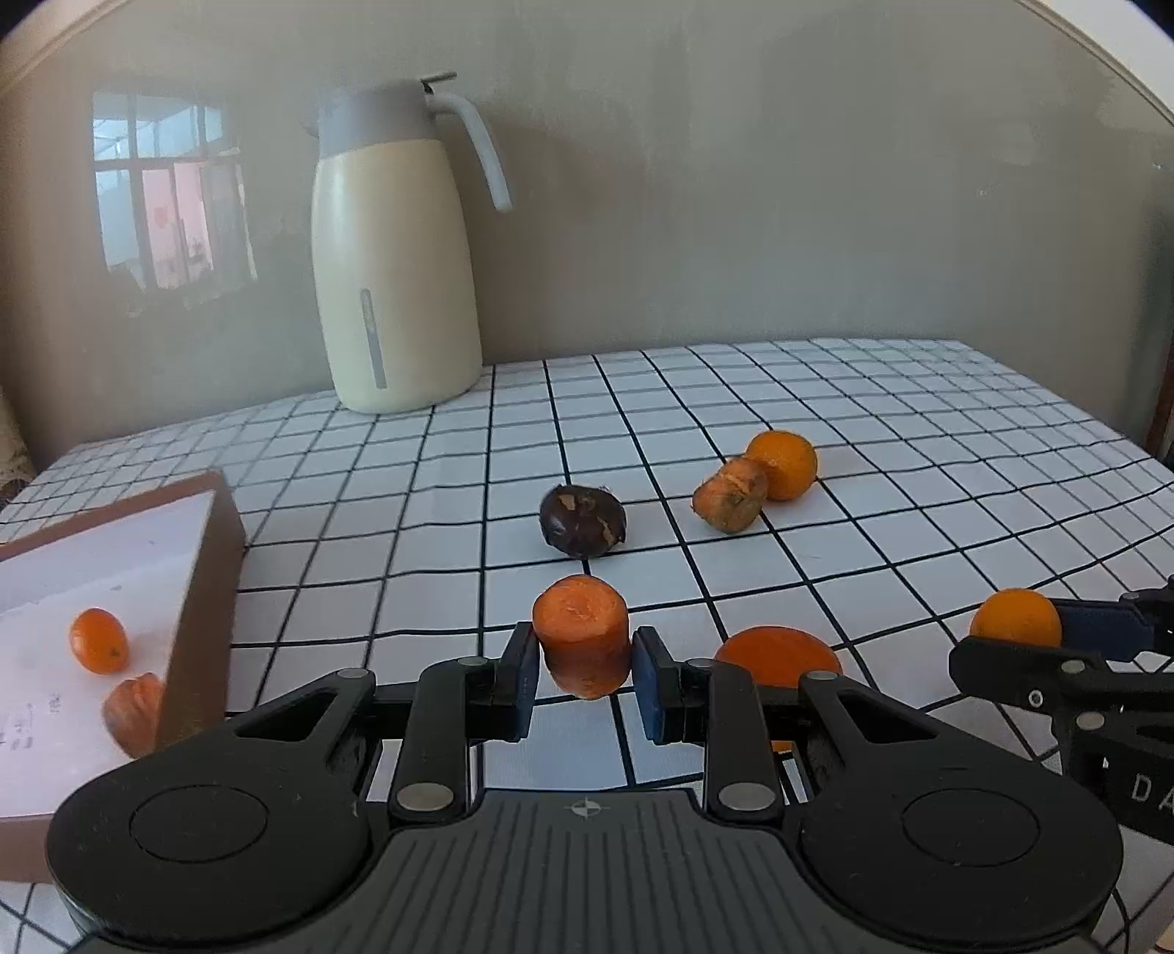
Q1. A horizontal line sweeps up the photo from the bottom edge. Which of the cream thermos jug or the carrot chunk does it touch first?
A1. the carrot chunk

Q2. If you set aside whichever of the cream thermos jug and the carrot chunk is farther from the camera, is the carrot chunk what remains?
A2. yes

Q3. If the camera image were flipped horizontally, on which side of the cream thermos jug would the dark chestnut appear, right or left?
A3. left

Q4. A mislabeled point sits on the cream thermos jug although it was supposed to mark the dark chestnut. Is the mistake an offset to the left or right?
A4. left

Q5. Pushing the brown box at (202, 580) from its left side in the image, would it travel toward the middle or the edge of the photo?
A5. the middle

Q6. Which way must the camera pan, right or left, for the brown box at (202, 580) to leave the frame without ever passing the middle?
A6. right

